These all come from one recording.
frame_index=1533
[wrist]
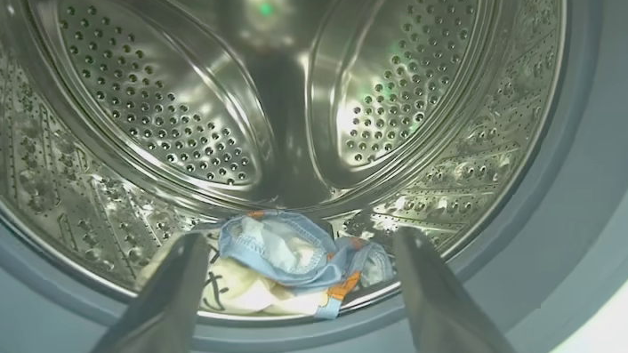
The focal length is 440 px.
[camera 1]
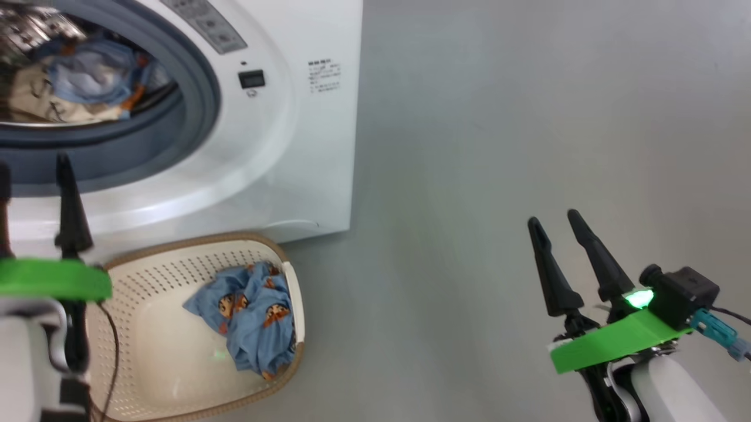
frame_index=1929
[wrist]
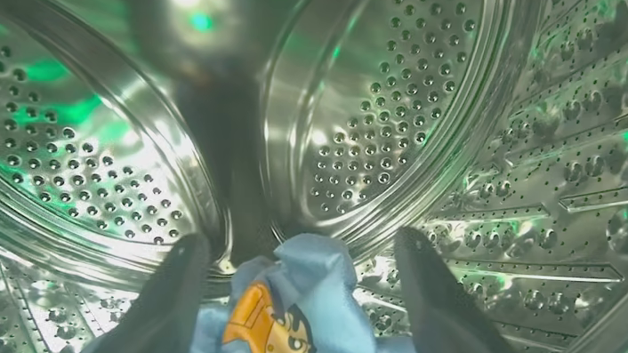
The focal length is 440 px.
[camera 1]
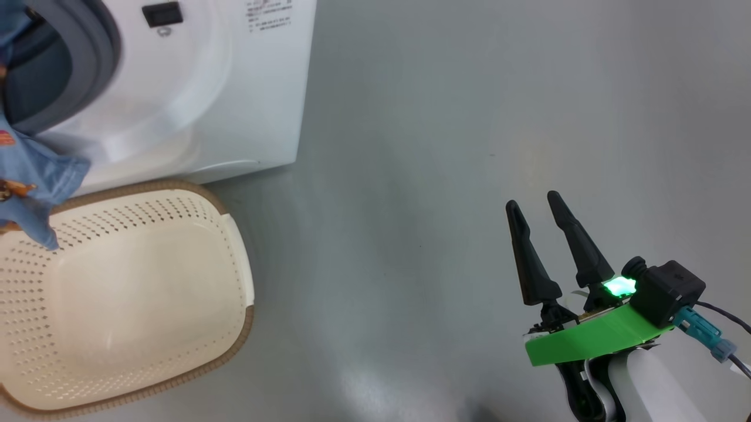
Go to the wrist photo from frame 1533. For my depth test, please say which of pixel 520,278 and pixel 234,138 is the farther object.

Pixel 234,138.

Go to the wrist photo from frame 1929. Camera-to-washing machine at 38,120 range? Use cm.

Approx. 35.5 centimetres.

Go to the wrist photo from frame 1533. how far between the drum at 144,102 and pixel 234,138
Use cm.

Approx. 11.1 centimetres.

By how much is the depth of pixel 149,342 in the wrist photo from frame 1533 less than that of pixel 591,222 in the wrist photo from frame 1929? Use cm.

19.6 centimetres.

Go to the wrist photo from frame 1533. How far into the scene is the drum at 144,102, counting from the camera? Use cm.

Approx. 51.2 centimetres.

